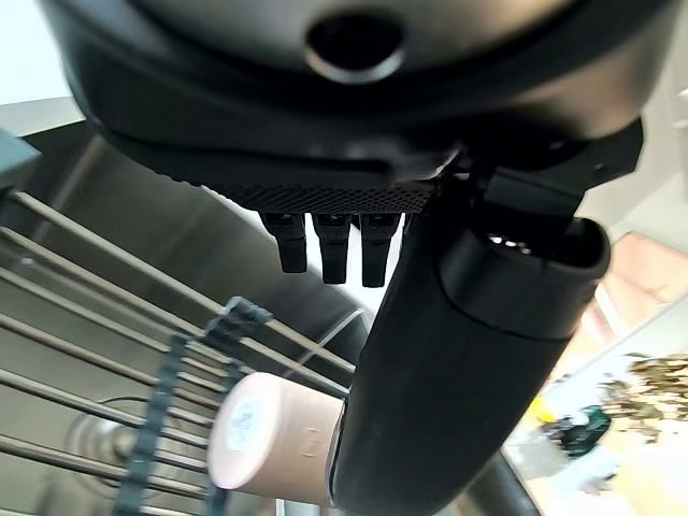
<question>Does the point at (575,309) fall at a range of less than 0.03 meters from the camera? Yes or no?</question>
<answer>no</answer>
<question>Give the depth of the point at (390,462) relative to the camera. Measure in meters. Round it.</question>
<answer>About 0.08 meters.</answer>
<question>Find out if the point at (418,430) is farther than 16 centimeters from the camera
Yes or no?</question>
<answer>no</answer>
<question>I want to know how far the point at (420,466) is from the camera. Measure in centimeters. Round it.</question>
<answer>It's about 8 centimeters away.</answer>
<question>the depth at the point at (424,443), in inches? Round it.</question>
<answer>It's 3 inches away.</answer>
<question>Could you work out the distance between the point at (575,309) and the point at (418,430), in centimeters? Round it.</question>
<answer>Looks like 4 centimeters.</answer>
